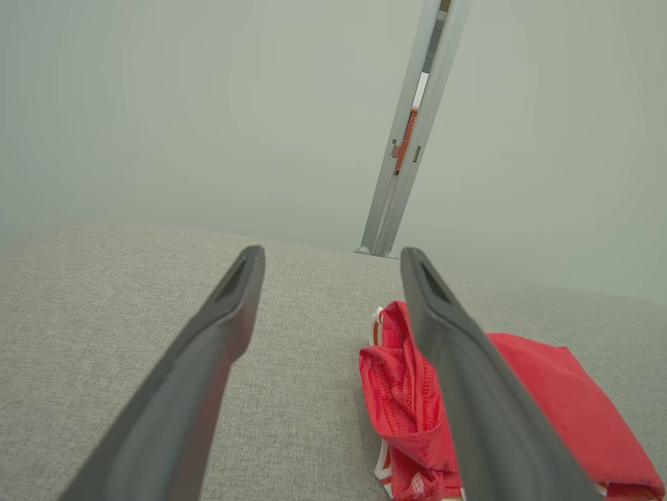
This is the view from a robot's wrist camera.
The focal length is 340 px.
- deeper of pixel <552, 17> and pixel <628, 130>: Pixel <628, 130>.
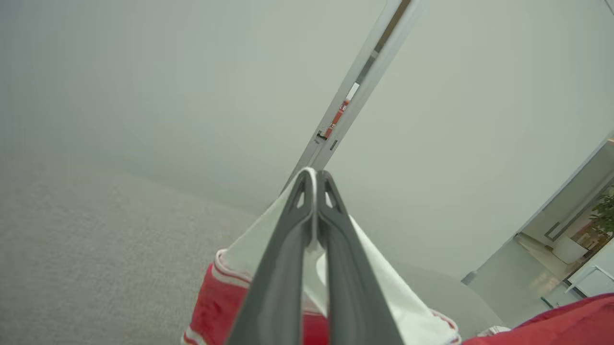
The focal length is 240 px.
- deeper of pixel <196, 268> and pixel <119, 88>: Pixel <119, 88>.
